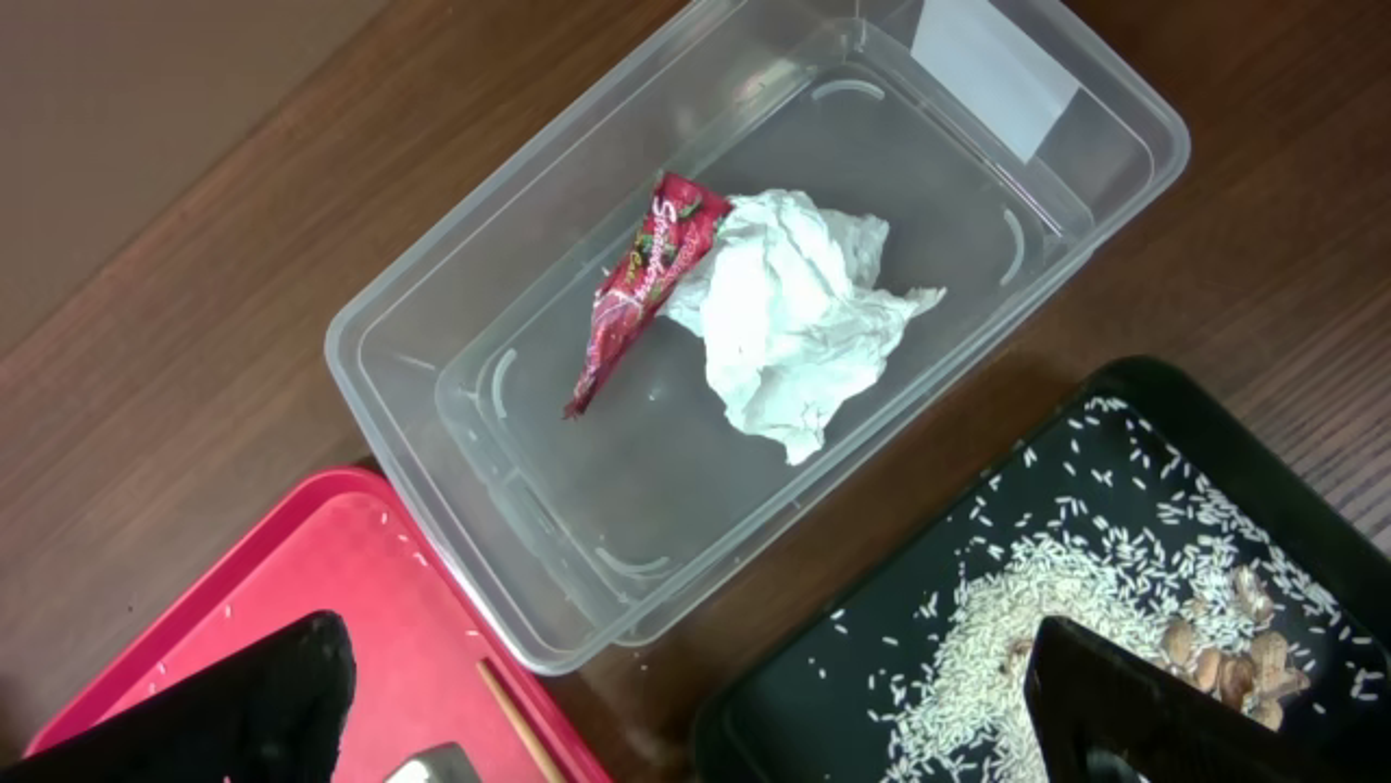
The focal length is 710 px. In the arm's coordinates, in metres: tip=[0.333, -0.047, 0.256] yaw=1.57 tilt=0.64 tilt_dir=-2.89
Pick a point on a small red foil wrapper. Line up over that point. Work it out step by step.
Small red foil wrapper: pixel (674, 240)
Going straight down, the gripper lands at: (789, 558)
Error right in the picture ≈ -0.051 m
Error up in the picture ≈ 0.157 m
Picture right, in the arm's axes = (cos(yaw), sin(yaw)) = (cos(1.57), sin(1.57)) = (0.001, 1.000)
Picture up, in the arm's axes = (-sin(yaw), cos(yaw)) = (-1.000, 0.001)
Move = error right × picture right + error up × picture up = -0.051 × (0.001, 1.000) + 0.157 × (-1.000, 0.001) = (-0.157, -0.051) m
Goal = tip + move = (0.333, -0.047) + (-0.157, -0.051) = (0.176, -0.098) m
Length of the move = √((-0.157)² + (-0.051)²) = 0.165 m
Lined up to begin with (within 0.02 m)? 0.165 ≥ 0.02, so no
